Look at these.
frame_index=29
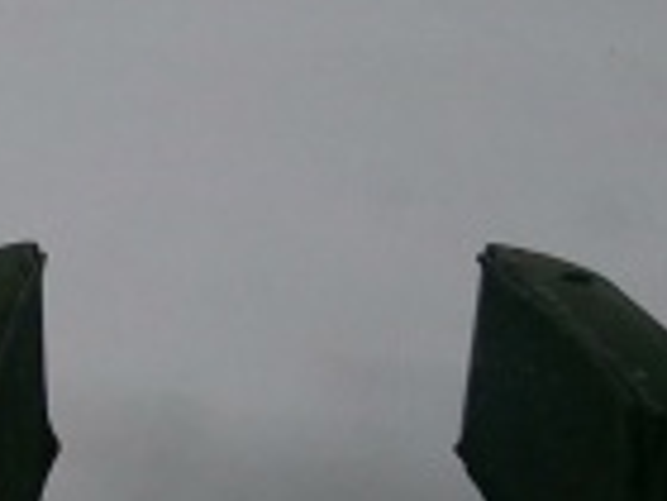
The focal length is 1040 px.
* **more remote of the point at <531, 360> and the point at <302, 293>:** point at <302, 293>
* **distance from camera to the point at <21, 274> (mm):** 91
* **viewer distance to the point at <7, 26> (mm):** 211
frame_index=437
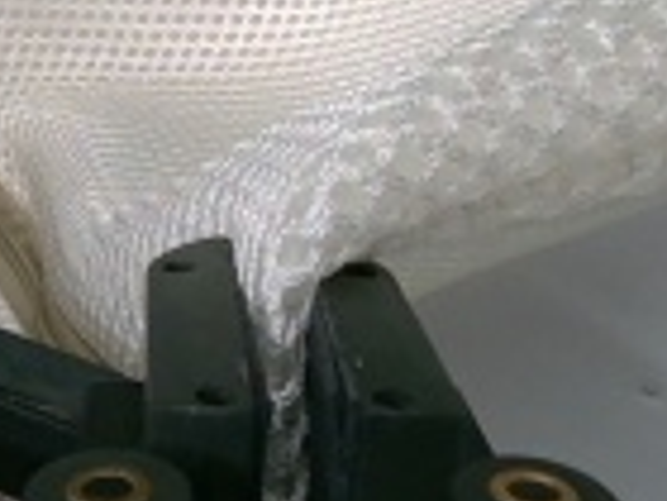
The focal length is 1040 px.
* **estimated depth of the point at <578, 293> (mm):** 191
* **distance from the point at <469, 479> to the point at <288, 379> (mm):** 29
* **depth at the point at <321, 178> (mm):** 100
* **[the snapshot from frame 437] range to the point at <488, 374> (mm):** 188
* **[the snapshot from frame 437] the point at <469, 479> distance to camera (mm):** 70
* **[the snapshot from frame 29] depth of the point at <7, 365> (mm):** 79
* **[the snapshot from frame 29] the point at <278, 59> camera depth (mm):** 199
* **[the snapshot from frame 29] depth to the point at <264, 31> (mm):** 206
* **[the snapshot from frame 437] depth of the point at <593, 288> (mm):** 191
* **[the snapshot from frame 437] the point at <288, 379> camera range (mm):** 96
